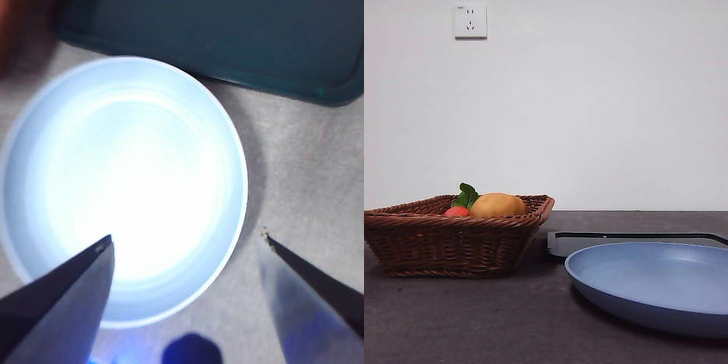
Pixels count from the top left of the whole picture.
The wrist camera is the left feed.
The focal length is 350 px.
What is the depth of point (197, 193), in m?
0.268
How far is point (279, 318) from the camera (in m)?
0.111
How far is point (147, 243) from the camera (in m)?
0.273
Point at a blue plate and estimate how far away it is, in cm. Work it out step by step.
Pixel: (122, 186)
Edge pixels: (13, 127), (233, 249)
Size in the image = √((233 − 13)² + (249 − 127)²) = 252 px
Actual size ≈ 19.7 cm
Distance from the camera = focal length × actual size / size in the image = 350 × 19.7 / 252 = 27.4 cm
